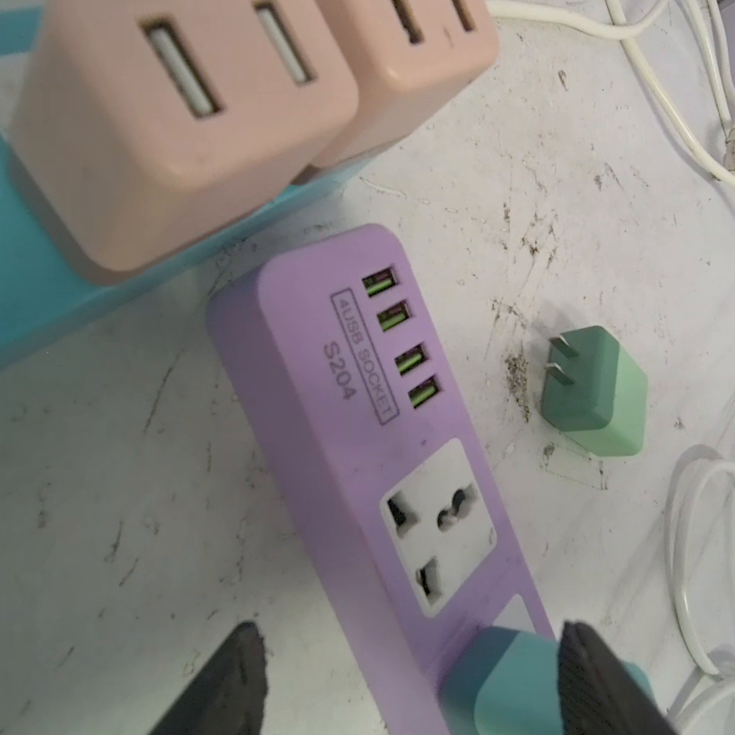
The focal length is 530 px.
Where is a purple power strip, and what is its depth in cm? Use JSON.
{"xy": [367, 437], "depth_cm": 13.4}
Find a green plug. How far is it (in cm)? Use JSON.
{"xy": [598, 382], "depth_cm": 22.0}
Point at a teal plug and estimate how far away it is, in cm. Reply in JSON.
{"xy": [498, 696], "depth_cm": 12.3}
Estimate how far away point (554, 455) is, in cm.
23.6
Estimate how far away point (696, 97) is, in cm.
44.0
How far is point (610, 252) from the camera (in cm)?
30.2
